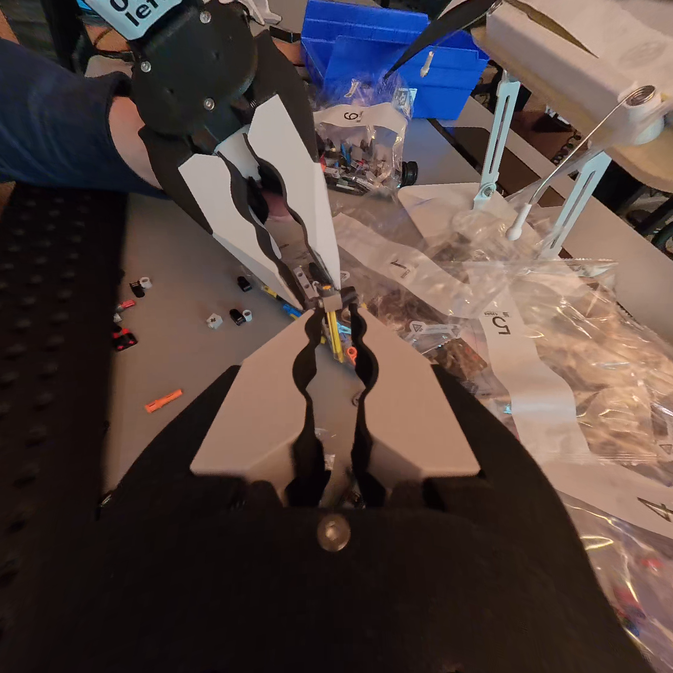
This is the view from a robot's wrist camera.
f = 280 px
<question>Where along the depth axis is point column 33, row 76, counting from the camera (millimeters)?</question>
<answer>Close to 219 millimeters.</answer>
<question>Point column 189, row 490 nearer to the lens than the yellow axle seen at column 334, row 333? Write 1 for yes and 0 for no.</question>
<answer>1</answer>
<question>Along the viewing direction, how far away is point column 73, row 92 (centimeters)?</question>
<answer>Roughly 22.1 centimeters.</answer>
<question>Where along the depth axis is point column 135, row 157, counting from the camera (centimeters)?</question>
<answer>I'd say 22.9 centimeters.</answer>
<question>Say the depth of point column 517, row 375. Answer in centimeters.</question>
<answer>Around 22.1 centimeters.</answer>
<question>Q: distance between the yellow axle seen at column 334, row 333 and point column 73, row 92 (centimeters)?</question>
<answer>approx 28.6 centimeters</answer>
